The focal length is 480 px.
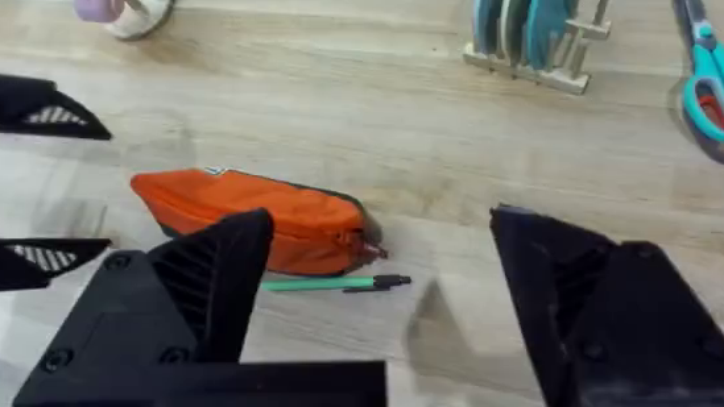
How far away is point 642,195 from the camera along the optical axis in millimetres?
427

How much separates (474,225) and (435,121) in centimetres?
11.8

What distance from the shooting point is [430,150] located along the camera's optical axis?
1.603ft

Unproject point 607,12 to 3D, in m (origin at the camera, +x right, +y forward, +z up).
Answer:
(0.257, 0.488, 0.201)

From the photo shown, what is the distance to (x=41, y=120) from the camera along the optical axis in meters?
0.41

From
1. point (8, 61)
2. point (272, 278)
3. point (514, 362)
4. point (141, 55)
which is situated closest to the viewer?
point (514, 362)

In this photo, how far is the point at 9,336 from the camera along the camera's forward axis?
0.54 m

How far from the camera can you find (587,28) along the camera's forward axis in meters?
0.47

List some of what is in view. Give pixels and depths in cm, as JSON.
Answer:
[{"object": "bag", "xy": [297, 208], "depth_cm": 41.8}]

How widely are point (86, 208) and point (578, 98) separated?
55.3cm

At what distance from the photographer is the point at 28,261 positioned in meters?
0.42

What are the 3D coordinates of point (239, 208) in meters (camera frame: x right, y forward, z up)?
(-0.105, 0.419, -0.004)

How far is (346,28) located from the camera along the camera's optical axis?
561 millimetres

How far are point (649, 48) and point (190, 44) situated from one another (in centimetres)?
52.6

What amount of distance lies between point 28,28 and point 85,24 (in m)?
0.10

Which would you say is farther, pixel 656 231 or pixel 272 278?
pixel 272 278

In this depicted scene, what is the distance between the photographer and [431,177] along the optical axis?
1.575 feet

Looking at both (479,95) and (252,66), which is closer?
(479,95)
